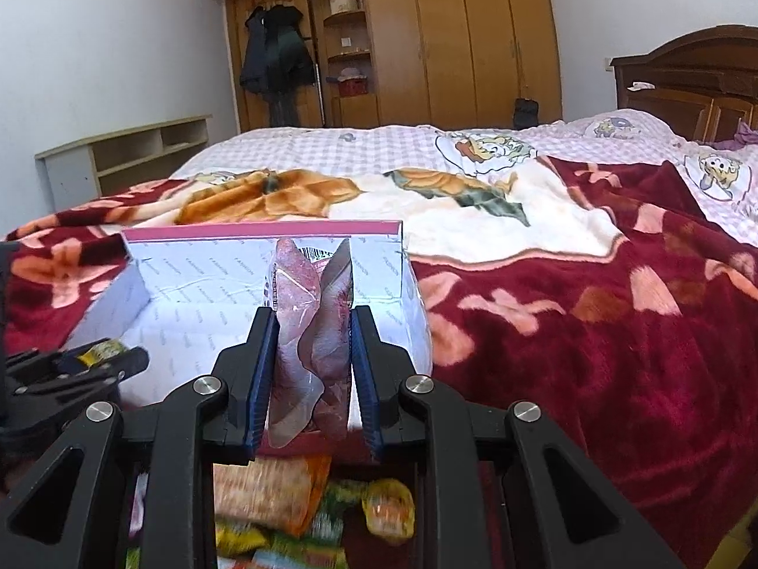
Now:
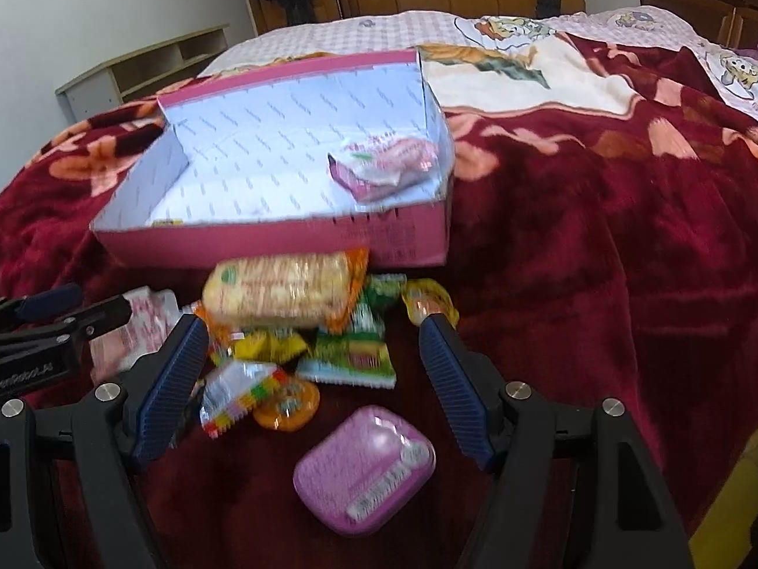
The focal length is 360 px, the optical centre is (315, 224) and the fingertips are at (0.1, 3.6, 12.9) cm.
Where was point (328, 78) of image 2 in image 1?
[302, 242]
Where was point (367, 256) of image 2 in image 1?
[330, 463]
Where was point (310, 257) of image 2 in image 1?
[270, 463]
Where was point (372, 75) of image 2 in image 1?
[349, 243]
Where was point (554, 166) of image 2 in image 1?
[532, 350]
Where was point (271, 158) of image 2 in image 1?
[235, 313]
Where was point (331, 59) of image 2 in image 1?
[308, 221]
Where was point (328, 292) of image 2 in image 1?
[288, 500]
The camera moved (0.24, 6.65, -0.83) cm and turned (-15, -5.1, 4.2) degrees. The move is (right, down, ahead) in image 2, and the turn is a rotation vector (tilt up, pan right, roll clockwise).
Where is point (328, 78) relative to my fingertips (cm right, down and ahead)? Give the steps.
In image 1: (302, 242)
Lens distortion: too large to triangulate
Depth ≈ 30.4 cm
Right of the camera ≈ 1.2 cm
Down from the camera ≈ -13.1 cm
From the fingertips = (right, down, depth) - fingertips = (1.2, -13.1, 30.4) - (0.1, 3.6, 12.9) = (1.1, -16.7, 17.5) cm
Between the fingers? no
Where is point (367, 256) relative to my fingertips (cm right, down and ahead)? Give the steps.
In image 1: (330, 463)
Lens distortion: too large to triangulate
Depth ≈ 21.4 cm
Right of the camera = (x - centre x) * depth / focal length = (367 - 315) * 21.4 / 360 = 3.1 cm
Down from the camera = (y - centre y) * depth / focal length = (256 - 224) * 21.4 / 360 = 1.9 cm
From the fingertips = (right, down, depth) - fingertips = (3.1, 1.9, 21.4) - (0.1, 3.6, 12.9) = (3.0, -1.7, 8.5) cm
Between the fingers? no
